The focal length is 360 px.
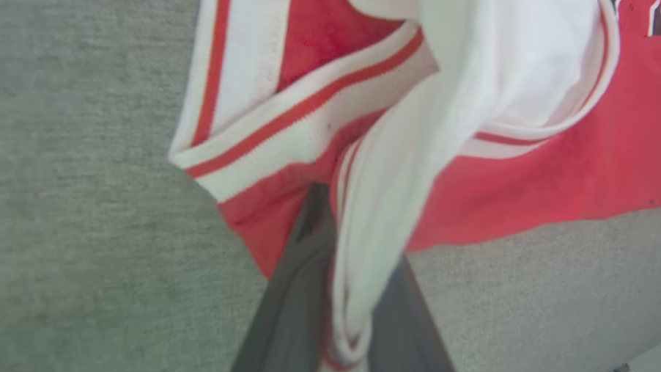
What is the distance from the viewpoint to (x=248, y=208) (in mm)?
110

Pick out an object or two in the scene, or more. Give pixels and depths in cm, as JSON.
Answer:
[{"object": "red jersey", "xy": [626, 147], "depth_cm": 15.8}]

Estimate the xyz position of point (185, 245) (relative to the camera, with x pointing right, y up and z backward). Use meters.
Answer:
(-0.042, -0.017, -0.110)

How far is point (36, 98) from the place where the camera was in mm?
95

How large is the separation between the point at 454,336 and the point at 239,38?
138 millimetres

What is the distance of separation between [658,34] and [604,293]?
138mm

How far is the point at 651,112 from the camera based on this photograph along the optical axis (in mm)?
160

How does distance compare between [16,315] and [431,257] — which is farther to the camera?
[431,257]

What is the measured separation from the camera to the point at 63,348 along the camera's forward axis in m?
0.104

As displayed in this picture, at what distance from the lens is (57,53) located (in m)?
0.095

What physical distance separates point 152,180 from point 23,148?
0.031 meters

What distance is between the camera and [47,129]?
96mm

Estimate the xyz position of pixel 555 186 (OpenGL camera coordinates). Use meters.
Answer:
(0.093, 0.000, -0.142)

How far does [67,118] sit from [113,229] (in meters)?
0.031

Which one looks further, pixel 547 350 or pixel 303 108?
pixel 547 350

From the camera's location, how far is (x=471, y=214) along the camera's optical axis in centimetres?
13.3

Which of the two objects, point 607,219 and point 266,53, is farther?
point 607,219

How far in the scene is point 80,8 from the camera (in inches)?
3.74
